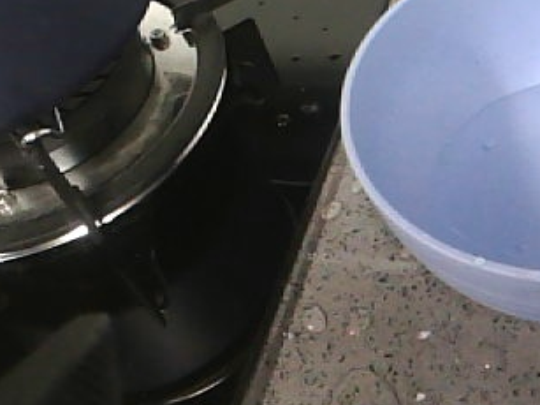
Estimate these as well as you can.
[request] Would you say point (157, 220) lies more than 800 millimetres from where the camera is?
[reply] nope
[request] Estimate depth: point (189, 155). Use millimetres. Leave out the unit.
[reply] 378
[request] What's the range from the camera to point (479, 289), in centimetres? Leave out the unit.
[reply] 24.3
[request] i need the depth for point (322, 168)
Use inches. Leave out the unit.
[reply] 14.1
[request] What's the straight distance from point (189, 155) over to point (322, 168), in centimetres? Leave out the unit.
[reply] 6.0
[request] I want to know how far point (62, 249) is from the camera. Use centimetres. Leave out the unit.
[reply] 36.6
